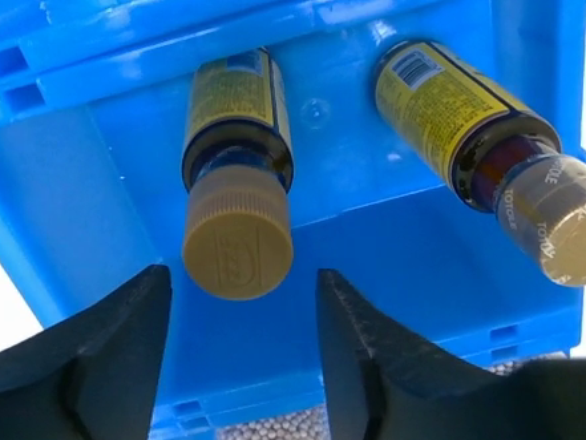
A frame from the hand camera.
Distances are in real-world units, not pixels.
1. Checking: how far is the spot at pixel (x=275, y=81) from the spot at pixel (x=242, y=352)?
118 mm
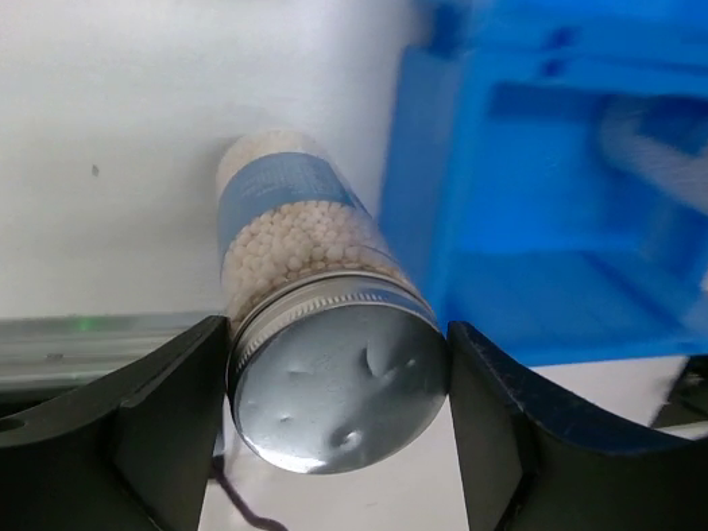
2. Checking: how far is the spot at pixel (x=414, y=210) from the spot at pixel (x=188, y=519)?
183 mm
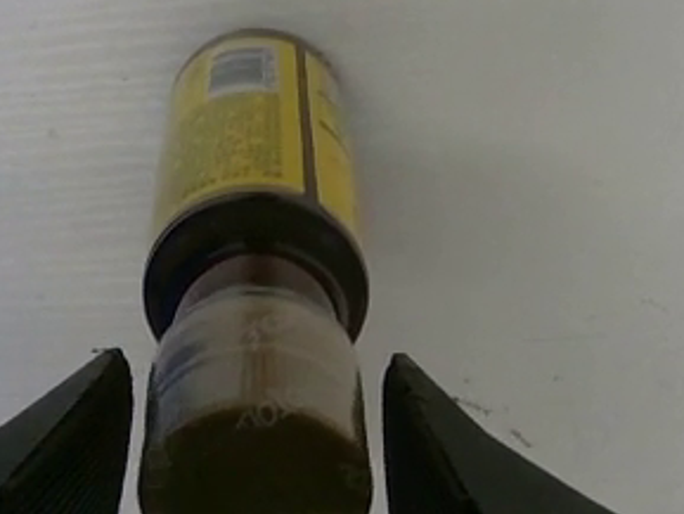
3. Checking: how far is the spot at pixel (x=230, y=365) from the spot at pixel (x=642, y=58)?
178 mm
